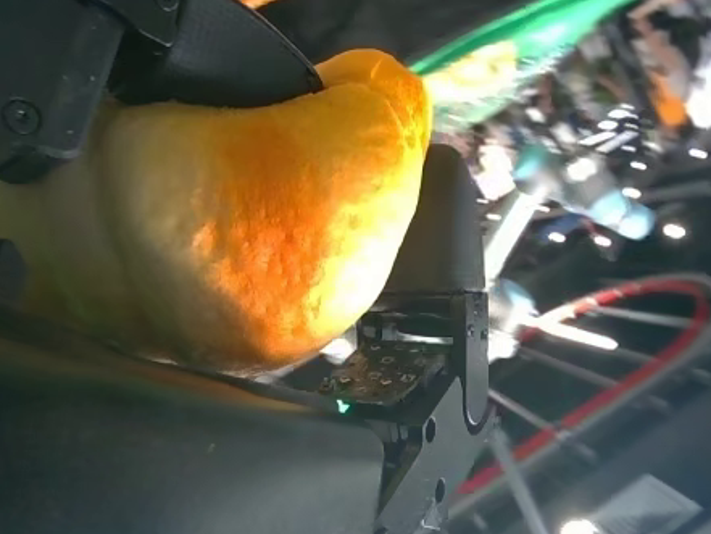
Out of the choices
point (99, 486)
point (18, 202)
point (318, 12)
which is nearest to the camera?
point (99, 486)

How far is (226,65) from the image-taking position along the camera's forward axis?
0.082m

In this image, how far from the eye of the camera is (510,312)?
170.1 cm

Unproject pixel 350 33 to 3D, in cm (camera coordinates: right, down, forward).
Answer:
(-0.6, -32.3, 86.4)

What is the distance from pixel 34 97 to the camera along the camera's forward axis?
2.55 inches

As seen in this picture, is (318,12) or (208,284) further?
(318,12)

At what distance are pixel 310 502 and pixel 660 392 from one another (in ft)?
13.392

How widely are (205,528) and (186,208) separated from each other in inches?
1.38

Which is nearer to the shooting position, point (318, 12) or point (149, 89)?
point (149, 89)

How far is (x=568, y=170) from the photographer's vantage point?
1.170 metres

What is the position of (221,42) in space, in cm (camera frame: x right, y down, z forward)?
(-1.7, -2.9, 8.1)

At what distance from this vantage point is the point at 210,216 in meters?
0.076

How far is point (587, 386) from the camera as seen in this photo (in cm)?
443.0

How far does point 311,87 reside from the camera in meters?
0.093

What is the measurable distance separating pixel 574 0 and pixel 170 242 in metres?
1.067

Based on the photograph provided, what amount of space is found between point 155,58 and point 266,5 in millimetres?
845

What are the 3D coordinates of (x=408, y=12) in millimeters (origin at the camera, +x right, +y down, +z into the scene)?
(75, -358, 869)

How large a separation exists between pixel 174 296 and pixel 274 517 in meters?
0.028

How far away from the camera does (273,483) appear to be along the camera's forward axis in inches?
2.63

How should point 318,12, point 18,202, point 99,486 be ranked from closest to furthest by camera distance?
point 99,486, point 18,202, point 318,12

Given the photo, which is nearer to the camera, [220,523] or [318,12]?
[220,523]

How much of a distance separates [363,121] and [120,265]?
38 mm

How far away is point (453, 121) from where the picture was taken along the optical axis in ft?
3.458
